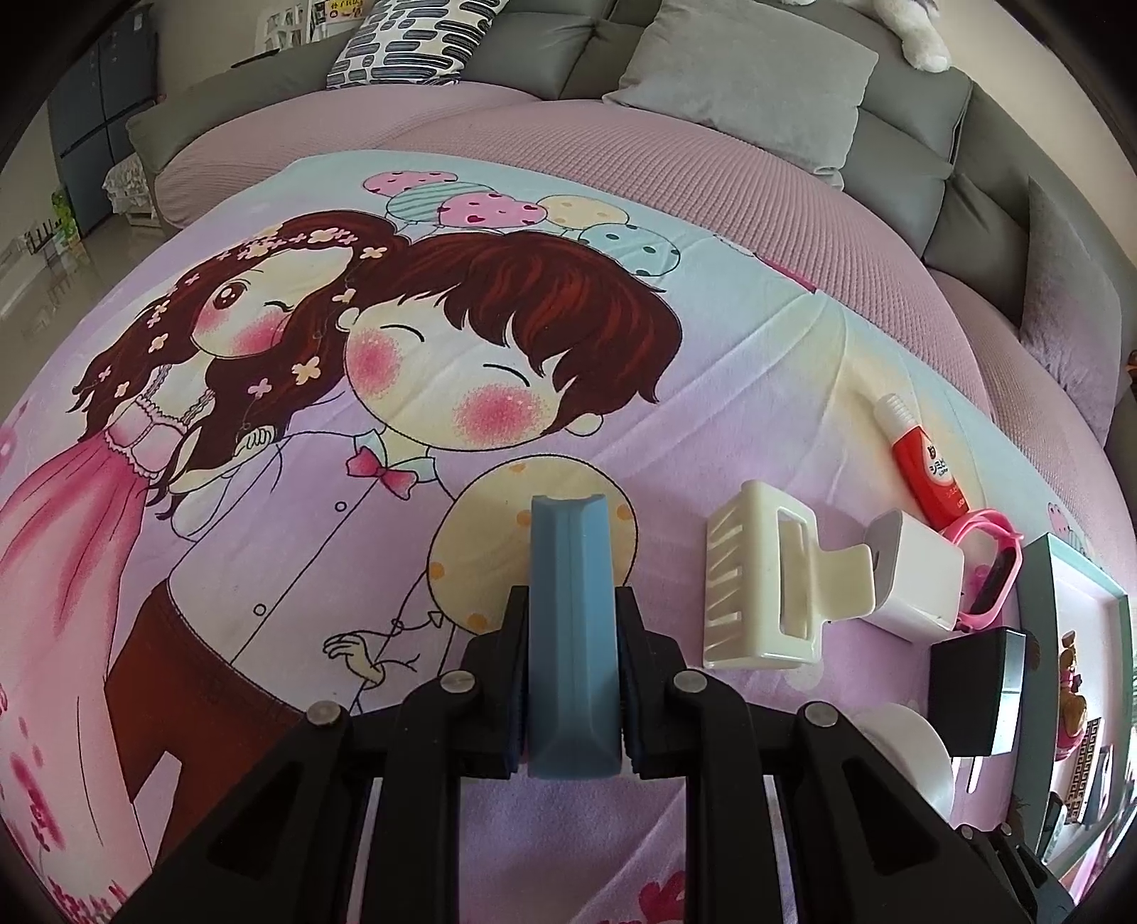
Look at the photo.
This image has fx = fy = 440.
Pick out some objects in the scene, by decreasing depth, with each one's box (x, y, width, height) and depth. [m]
red glue bottle: [874, 394, 95, 137]; 0.157 m
white box: [866, 510, 98, 134]; 0.117 m
cream plastic holder: [704, 481, 171, 189]; 0.103 m

